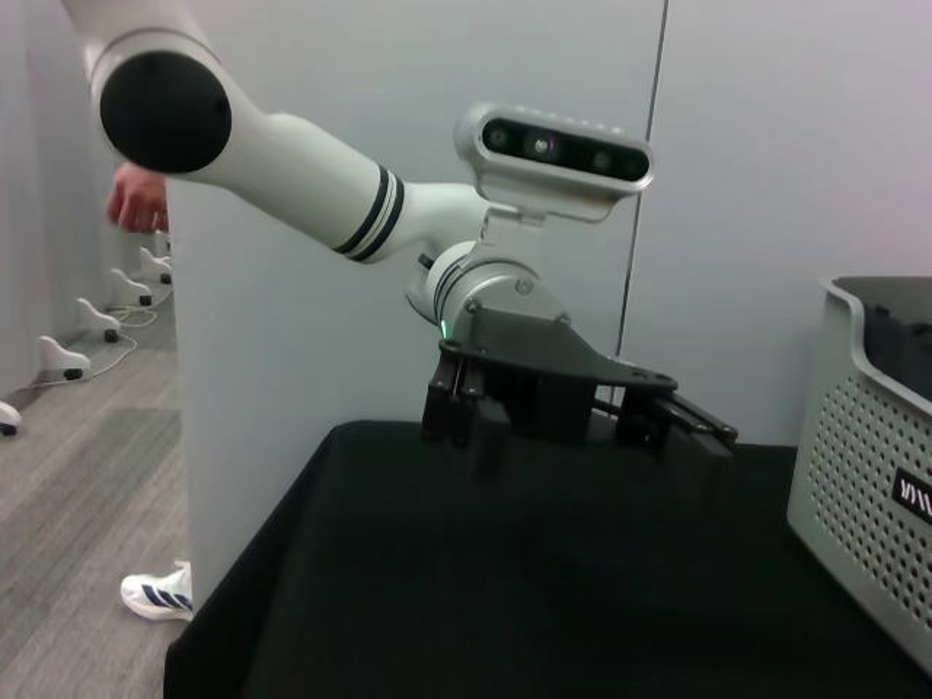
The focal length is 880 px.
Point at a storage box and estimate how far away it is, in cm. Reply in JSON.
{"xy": [867, 439], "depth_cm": 57.1}
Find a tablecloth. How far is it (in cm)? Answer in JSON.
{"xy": [481, 597], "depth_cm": 58.2}
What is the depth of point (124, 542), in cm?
209.9
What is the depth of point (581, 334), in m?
0.811
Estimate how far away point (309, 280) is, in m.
0.792
